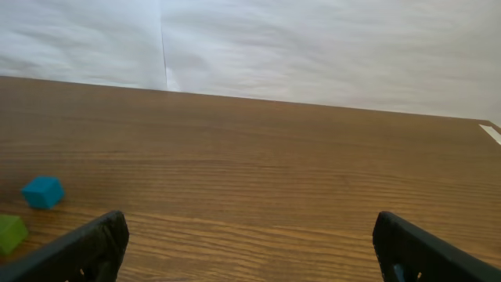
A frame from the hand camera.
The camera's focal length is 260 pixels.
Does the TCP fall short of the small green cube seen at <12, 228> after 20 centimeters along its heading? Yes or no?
No.
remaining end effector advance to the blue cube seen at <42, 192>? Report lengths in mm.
Approx. 155 millimeters.
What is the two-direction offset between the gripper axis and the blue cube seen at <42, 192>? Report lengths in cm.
Left by 24 centimeters, then down by 12 centimeters.
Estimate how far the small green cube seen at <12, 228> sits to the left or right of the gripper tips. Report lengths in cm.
Left by 24 centimeters.
